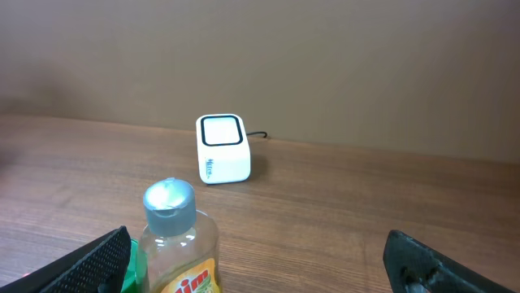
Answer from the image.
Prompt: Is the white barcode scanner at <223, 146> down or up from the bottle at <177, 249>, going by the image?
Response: up

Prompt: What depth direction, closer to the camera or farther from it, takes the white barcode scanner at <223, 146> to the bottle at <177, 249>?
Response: closer

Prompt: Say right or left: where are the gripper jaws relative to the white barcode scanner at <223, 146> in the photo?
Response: right

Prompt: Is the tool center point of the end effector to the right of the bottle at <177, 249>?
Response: yes

